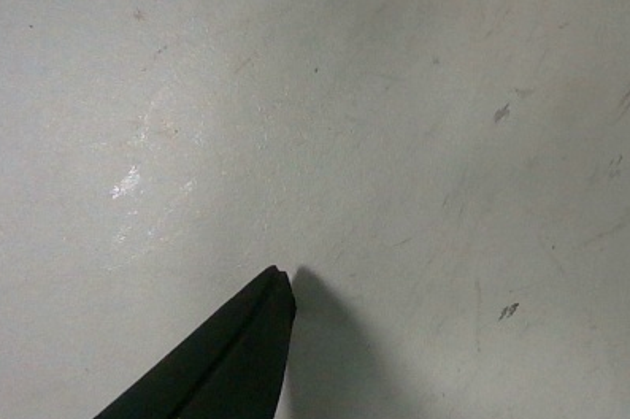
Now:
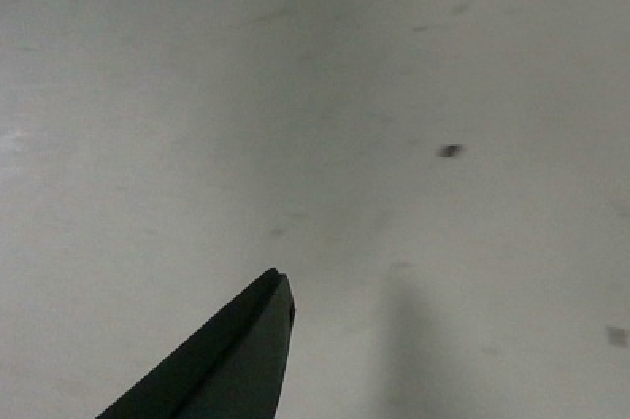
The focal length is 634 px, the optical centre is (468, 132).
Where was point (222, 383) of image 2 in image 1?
on the gripper
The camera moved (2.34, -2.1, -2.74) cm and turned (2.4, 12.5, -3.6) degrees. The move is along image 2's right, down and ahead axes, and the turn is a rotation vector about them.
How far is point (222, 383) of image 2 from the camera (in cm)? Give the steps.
Match in image 1: it moves with the camera, so can't triangulate
Depth by eye: about 7.6 cm
